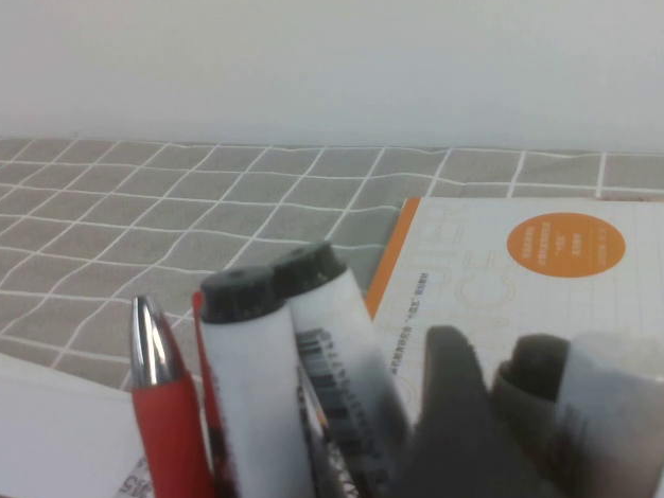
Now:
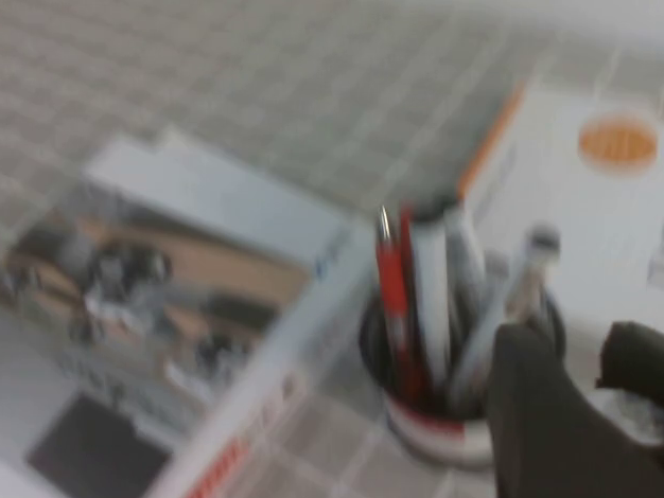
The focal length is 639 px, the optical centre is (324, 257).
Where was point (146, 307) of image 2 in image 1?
out of view
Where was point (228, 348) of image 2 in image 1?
out of view
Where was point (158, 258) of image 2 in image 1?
out of view
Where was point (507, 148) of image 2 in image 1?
[414, 274]
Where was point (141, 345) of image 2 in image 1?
out of view
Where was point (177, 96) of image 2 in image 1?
out of view
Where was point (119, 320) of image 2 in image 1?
out of view
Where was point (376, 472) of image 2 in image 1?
out of view
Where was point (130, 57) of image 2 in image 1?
out of view
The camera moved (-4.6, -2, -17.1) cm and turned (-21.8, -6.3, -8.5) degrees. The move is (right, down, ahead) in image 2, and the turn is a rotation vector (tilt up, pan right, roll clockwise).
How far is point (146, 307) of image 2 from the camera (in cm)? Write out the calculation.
Same point in image 1: out of view, so can't triangulate
Depth by eye ~ 41.6 cm
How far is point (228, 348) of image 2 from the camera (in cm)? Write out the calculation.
Same point in image 1: out of view, so can't triangulate
Depth by eye ~ 38.8 cm
